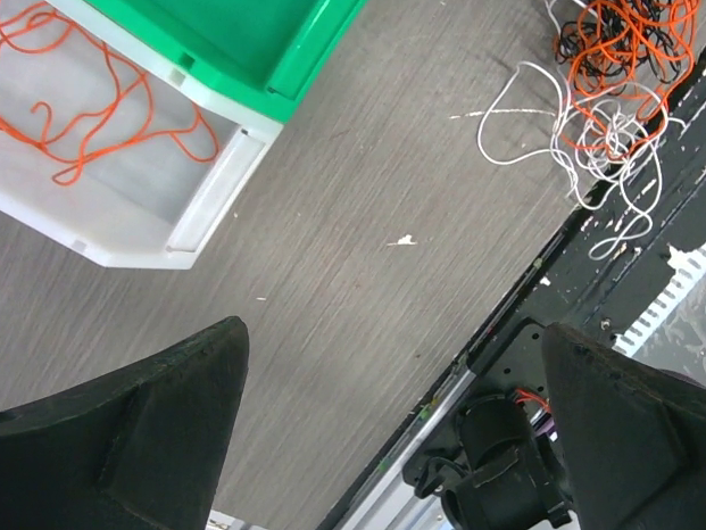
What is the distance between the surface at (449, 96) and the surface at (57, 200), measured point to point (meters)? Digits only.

0.256

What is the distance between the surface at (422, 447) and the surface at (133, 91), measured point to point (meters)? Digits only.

0.373

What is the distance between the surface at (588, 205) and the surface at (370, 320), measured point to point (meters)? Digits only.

0.195

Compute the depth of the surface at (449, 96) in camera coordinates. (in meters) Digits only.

0.340

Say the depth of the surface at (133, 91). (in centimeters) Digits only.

33.4

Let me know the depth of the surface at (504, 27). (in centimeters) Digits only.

32.4

